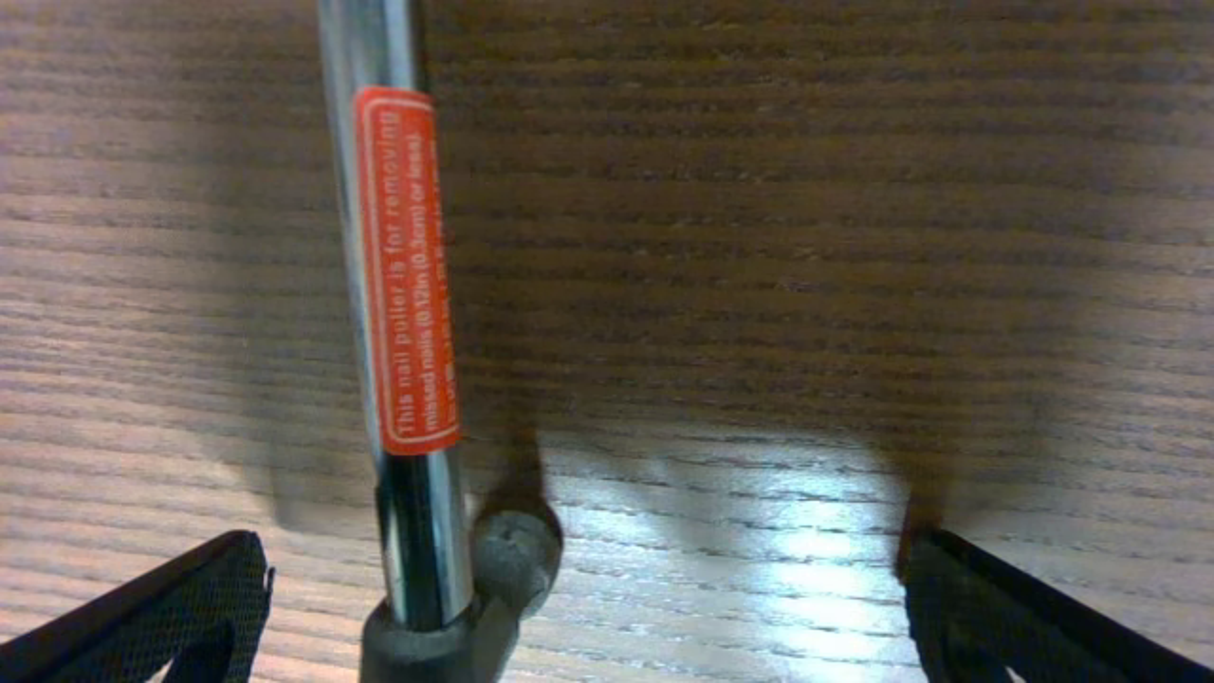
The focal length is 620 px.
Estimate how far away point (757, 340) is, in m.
0.087
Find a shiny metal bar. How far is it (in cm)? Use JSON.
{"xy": [368, 27], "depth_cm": 5.3}
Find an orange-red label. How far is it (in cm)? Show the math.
Location: (393, 112)
Edge pixels: (389, 88), (419, 455)
Size in pixels = √((419 - 389)² + (455 - 88)²) = 368 px
Actual size ≈ 3.4 cm
Depth = focal length · actual size / size in pixels = 620 · 3.4 / 368 = 5.7 cm
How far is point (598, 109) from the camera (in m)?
0.078
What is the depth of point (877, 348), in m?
0.085
